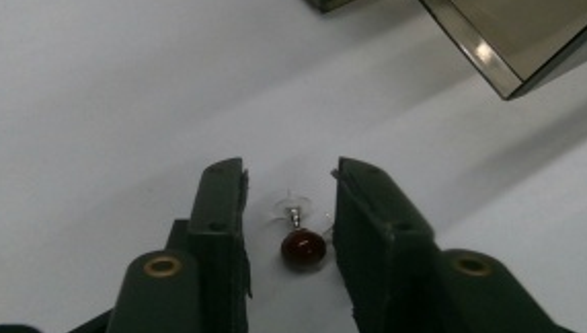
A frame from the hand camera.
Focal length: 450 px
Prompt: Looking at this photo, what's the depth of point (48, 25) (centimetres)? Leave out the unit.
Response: 14.5

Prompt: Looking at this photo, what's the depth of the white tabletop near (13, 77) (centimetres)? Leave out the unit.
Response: 13.4

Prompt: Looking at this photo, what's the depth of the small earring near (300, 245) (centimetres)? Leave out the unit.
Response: 11.0

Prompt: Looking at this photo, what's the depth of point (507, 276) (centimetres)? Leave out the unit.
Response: 6.9

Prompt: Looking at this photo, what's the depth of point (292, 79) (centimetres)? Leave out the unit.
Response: 14.6

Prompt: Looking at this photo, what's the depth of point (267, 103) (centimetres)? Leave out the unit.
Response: 14.0

